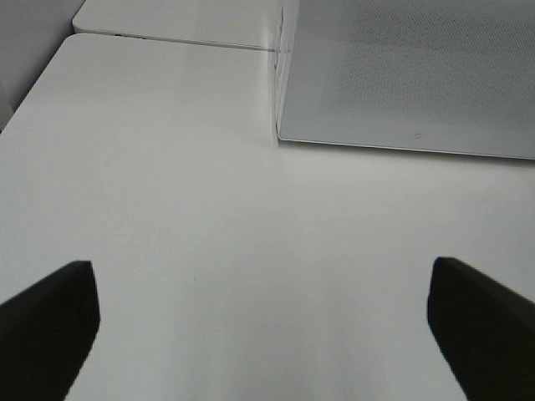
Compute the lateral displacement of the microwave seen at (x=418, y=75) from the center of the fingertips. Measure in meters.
Right 0.16 meters
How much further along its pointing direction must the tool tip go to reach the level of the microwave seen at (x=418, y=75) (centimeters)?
33 centimeters
